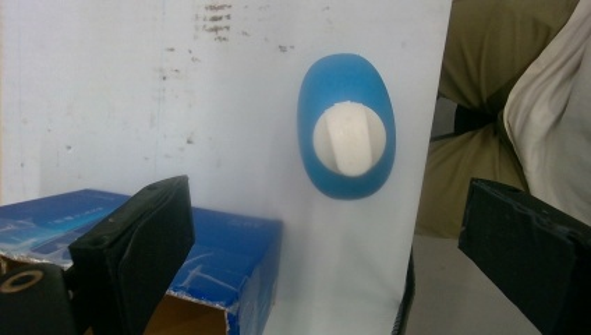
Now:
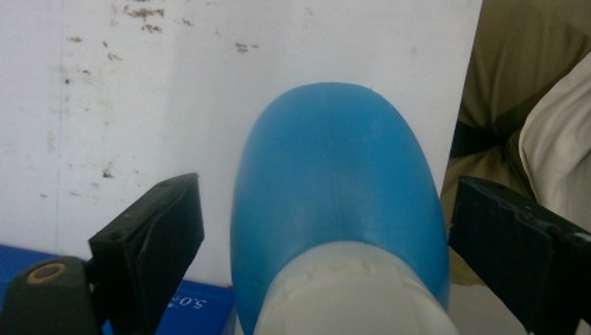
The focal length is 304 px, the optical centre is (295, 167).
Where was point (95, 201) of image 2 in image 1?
[181, 161]
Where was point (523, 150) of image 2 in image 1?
[507, 121]
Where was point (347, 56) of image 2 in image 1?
[356, 50]
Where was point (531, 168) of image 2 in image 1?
[514, 135]
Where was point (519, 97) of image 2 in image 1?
[502, 79]
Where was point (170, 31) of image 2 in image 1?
[234, 40]
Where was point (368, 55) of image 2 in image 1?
[371, 49]
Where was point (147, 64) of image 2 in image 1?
[217, 63]
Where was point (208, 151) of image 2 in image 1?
[260, 122]
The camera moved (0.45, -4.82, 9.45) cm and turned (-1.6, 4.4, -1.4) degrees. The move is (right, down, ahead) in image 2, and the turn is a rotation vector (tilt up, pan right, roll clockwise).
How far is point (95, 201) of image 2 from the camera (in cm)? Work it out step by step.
Same point in image 1: (181, 161)
Lens distortion: small
With the camera's turn undone = (181, 161) rotated by (1.6, -4.4, 1.4) degrees = (154, 149)
Shift in x = 154 - 95 = 59 px
Pixels from centre = 154 - 295 = -141 px
Depth = (focal length * move right - pixels from centre * move ahead) / shift = (304 * 0.45 - (-141) * 9.45) / 59 = (136.8 - (-1332.45)) / 59 = 1469.25 / 59 = 24.9 cm
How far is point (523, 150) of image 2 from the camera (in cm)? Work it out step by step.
Same point in image 1: (507, 121)
Lens distortion: small
With the camera's turn undone = (507, 121) rotated by (1.6, -4.4, 1.4) degrees = (476, 119)
Shift in x = 476 - 523 = -47 px
Pixels from centre = 476 - 295 = 181 px
Depth = (focal length * move right - pixels from centre * move ahead) / shift = (304 * 0.45 - 181 * 9.45) / (-47) = (136.8 - 1710.45) / (-47) = -1573.65 / (-47) = 33.5 cm
